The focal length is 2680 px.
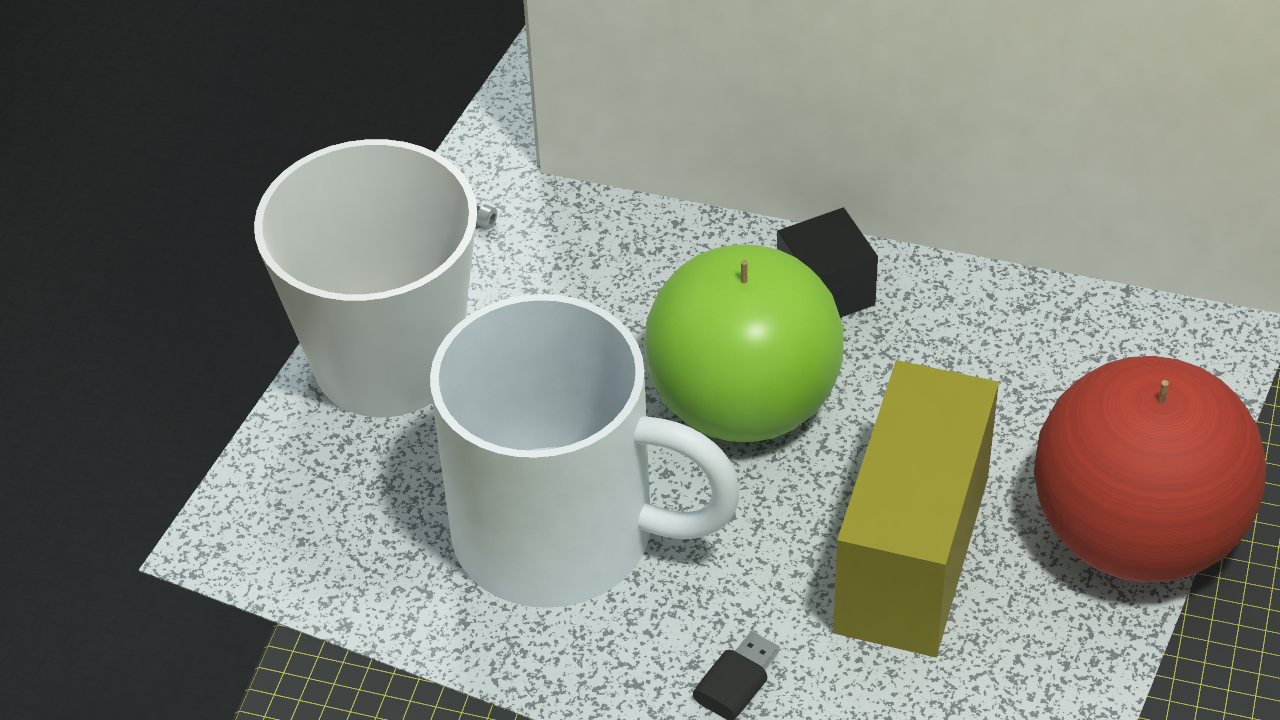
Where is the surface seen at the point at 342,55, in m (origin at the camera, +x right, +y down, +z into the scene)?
(-0.254, -0.260, 2.288)

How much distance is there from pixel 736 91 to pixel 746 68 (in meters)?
0.01

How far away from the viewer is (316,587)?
0.99 meters

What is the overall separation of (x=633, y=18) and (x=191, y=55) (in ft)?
4.30

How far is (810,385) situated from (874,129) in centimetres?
12.1

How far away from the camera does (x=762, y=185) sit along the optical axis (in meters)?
1.09

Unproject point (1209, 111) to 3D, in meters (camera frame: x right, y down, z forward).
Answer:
(0.212, -0.093, 0.996)

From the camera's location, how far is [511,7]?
2.32 meters

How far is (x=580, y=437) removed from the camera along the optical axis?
3.340 ft

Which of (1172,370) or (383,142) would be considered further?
(383,142)

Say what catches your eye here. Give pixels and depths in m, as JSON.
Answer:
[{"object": "cup", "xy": [370, 246], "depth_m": 1.056}]

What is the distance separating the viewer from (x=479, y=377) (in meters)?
0.98

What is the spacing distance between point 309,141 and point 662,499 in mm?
1263

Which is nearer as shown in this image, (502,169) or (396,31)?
(502,169)

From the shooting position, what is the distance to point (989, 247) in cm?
108.4

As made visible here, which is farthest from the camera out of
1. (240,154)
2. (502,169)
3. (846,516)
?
(240,154)

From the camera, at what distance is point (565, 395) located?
100.1cm

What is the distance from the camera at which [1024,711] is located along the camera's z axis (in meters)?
0.95
